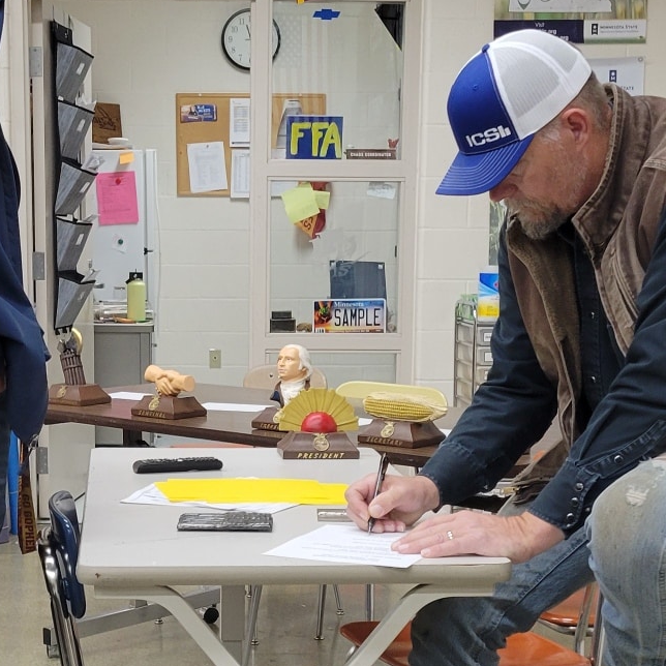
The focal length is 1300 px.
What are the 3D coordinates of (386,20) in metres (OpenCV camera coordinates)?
(0.22, -1.36, 5.92)

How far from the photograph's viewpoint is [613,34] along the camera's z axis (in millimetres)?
5860

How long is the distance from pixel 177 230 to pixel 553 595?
225 inches

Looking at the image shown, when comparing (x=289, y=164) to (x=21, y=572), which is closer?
(x=21, y=572)

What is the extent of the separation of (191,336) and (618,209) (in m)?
5.72

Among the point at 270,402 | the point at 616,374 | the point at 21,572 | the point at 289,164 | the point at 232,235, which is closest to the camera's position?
the point at 616,374

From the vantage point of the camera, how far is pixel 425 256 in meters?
5.85

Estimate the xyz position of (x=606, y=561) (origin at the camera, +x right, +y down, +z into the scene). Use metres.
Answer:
(0.40, 0.34, 1.91)

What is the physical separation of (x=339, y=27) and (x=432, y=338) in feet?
4.68

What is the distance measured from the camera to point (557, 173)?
2072 mm

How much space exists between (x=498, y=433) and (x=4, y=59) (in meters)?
3.94

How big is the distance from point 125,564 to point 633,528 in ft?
2.40

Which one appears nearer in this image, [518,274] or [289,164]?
[518,274]

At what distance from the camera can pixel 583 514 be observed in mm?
1959

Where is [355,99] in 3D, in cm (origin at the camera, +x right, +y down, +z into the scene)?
(9, -102, 593)

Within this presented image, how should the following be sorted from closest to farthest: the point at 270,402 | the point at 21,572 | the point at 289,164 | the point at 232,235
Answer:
the point at 270,402 < the point at 21,572 < the point at 289,164 < the point at 232,235

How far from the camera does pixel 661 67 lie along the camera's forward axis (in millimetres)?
5908

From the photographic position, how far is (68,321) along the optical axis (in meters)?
6.10

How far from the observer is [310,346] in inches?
236

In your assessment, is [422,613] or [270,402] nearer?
[422,613]

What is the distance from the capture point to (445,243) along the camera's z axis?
585 cm

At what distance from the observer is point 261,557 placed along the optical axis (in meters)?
1.82

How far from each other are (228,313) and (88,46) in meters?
1.85
